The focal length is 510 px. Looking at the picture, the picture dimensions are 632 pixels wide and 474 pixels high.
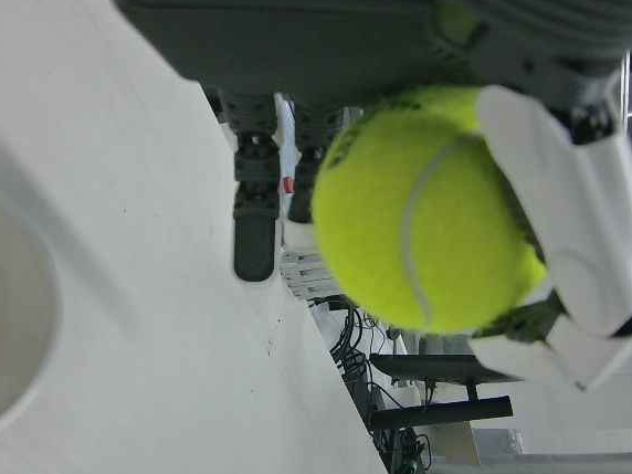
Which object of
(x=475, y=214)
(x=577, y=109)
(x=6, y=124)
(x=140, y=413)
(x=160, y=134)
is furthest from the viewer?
(x=160, y=134)

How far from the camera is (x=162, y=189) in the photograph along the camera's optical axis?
0.466m

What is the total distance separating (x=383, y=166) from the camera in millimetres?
108

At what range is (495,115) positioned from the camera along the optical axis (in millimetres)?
89

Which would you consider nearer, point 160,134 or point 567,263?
point 567,263

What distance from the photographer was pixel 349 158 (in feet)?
0.365

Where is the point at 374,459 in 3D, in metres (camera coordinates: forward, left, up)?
(0.995, -0.113, -0.431)

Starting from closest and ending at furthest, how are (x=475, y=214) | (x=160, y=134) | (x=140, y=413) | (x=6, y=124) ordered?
(x=475, y=214)
(x=6, y=124)
(x=140, y=413)
(x=160, y=134)

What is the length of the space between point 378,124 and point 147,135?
15.32 inches

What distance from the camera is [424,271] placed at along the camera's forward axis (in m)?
0.112

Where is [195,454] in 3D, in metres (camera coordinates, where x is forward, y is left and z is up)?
(0.460, 0.108, -0.195)

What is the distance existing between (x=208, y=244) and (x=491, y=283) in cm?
44.2

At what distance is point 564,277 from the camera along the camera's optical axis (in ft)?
0.317

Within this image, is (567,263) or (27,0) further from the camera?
(27,0)

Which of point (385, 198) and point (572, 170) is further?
point (385, 198)

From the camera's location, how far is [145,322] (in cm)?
41.9

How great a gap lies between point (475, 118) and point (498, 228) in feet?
0.077

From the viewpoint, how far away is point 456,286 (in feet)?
0.370

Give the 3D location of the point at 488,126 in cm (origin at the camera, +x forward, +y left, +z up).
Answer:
(9.1, -3.1, 2.0)

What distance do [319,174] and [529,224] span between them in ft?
0.159

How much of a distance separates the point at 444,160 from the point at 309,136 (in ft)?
0.246

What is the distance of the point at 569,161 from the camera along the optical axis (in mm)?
84

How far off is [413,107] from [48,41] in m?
0.353
